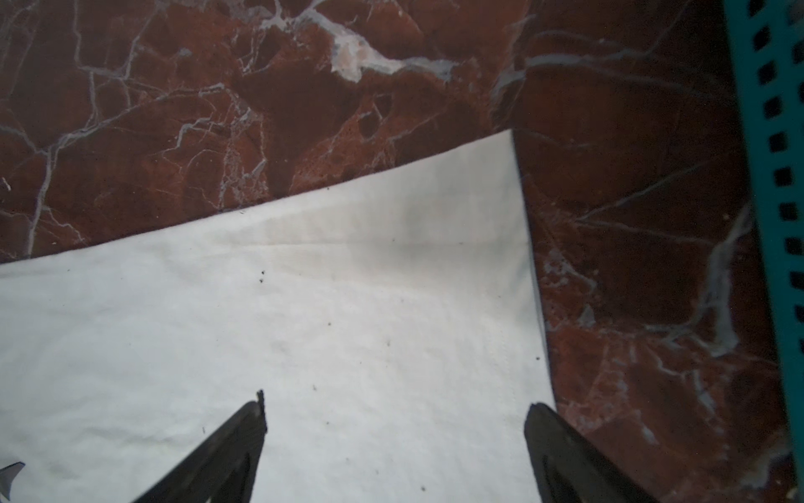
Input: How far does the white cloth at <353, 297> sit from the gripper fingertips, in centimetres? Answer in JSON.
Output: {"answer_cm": 6.5}
